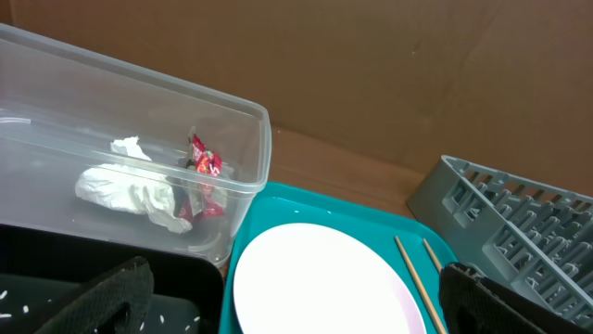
For the fingers to line up with the plate at column 316, row 286, the hand should shift 0.8 inches to the right.
Taken left-right from the claw, the white tissue at column 128, row 189 is located 6.2 inches to the left.
The plate at column 316, row 286 lies ahead of the gripper tips, along the gripper axis, by 5.7 inches.
From where the picture was taken, the white tissue at column 128, row 189 is about 11.0 inches away.
